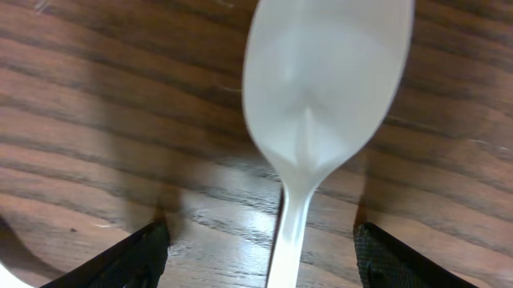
Operator: How far to the side of the end effector does the white spoon at pixel <326, 50> lie?
Robot: right 0.018 m
Operator: Please tell me if, in the camera image, the end effector must shift up or down to be aimed at the white spoon at pixel <326, 50>.
Robot: up
